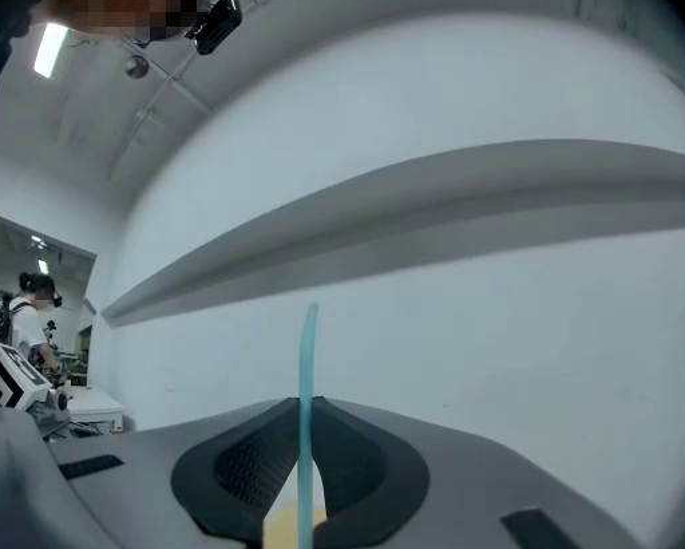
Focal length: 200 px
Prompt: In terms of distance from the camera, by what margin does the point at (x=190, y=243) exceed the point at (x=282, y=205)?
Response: 130mm

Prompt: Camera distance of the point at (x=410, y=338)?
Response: 410mm

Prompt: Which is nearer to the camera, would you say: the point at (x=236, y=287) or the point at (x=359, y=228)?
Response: the point at (x=359, y=228)

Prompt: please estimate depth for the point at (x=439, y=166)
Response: 375mm

